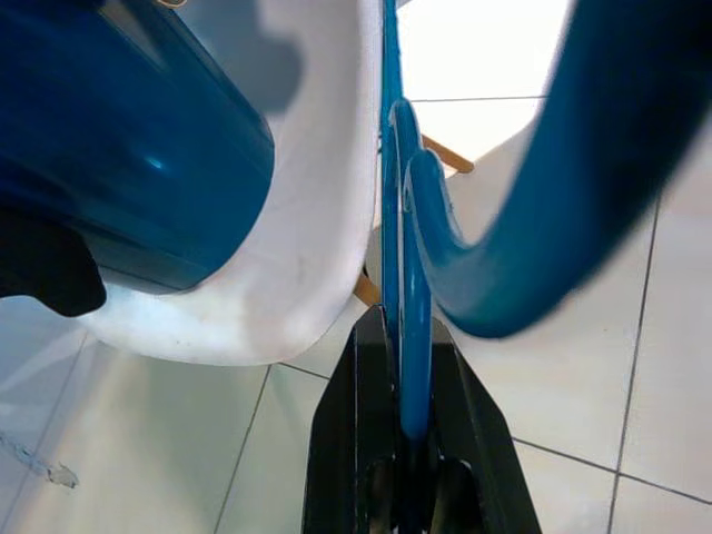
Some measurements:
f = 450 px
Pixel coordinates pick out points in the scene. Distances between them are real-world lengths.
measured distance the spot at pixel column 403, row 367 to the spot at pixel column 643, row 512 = 659 mm
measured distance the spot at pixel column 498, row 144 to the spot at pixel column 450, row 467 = 767 mm
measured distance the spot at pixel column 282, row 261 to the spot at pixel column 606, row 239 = 359 mm
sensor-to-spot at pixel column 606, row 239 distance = 39 mm
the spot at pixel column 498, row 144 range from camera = 764 mm
